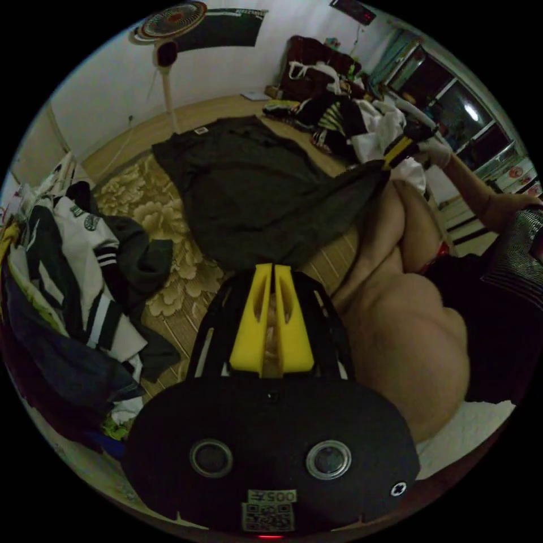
Which of these two is further from the camera: the spot at pixel (178, 342), the spot at pixel (382, 242)?
Answer:
The spot at pixel (382, 242), by depth.
So how far away from us is the spot at pixel (326, 250) in this picture?
Answer:
It's roughly 45.6 cm from the lens.
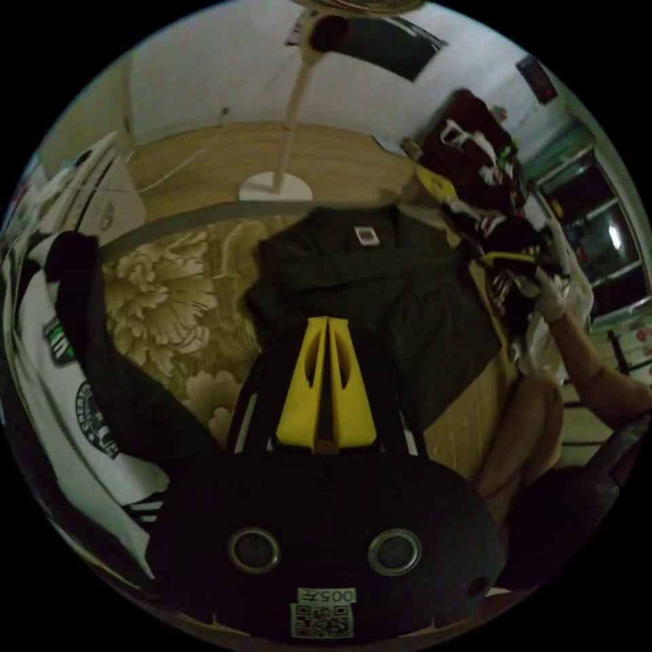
Which of these two is further from the camera: the spot at pixel (203, 364), the spot at pixel (470, 404)?
Answer:
The spot at pixel (470, 404), by depth.
So how far away from us is the spot at pixel (241, 361) in this picture?
Answer:
It's roughly 23.8 cm from the lens.
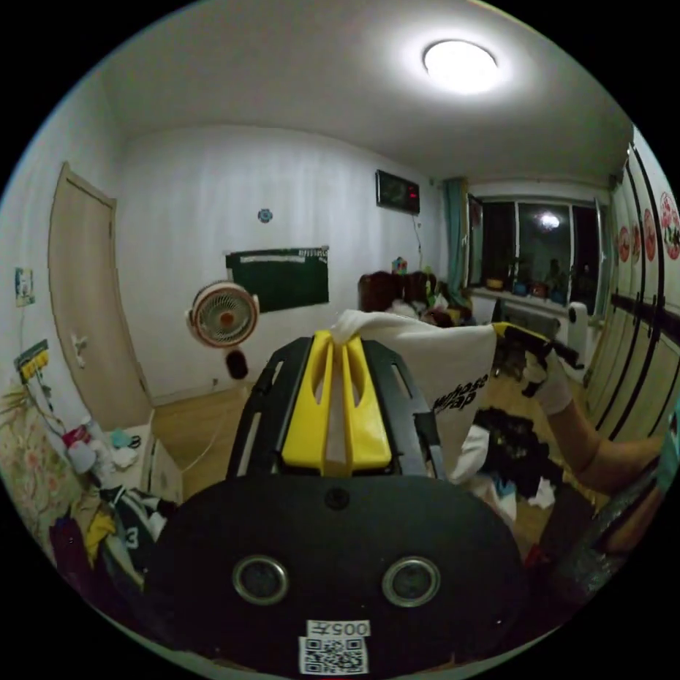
Which of these two is further from the camera: the spot at pixel (379, 199), the spot at pixel (318, 186)?
Answer:
The spot at pixel (379, 199), by depth.
So how far away from us is the spot at pixel (394, 210) in this picture?
Answer:
It's roughly 274.2 cm from the lens.
